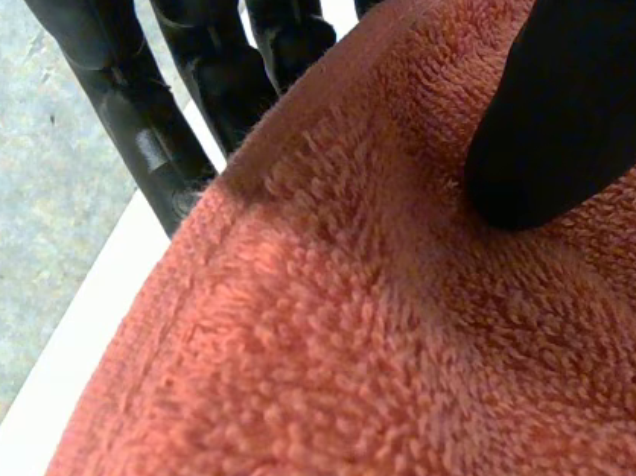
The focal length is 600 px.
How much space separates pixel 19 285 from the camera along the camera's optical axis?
23.68 inches

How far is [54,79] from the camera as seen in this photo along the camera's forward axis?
58.8cm

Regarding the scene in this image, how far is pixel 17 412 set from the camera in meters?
0.585

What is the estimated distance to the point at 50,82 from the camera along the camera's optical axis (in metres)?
0.587

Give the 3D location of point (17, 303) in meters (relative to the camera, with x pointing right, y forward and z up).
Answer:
(-0.291, 0.603, -0.064)

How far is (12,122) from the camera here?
578 mm

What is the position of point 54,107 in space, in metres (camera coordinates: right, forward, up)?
(-0.249, 0.591, 0.124)

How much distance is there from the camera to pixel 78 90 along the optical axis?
598mm

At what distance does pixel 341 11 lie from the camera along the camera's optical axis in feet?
1.351

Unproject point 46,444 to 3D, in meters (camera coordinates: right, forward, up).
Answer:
(-0.200, 0.453, -0.153)

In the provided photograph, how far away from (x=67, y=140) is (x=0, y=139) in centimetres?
5.6

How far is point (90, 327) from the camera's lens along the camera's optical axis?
20.56 inches

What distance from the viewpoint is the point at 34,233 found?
60.0 centimetres
